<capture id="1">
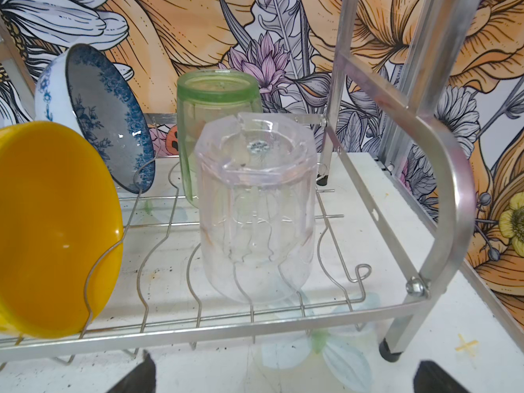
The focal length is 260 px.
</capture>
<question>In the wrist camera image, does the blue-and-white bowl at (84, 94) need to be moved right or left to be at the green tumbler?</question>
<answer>right</answer>
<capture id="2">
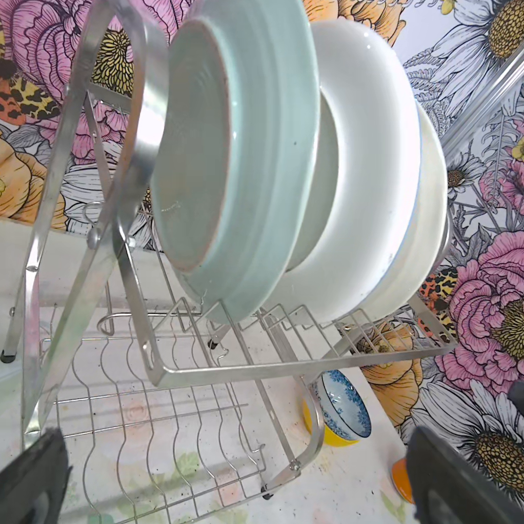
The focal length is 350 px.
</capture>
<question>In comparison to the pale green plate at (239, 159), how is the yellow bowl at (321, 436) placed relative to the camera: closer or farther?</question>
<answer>farther</answer>
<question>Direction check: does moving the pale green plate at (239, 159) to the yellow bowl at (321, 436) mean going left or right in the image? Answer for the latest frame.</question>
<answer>right</answer>
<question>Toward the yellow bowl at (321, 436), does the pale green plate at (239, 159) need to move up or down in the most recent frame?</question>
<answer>down</answer>
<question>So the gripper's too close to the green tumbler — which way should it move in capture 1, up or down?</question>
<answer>down</answer>
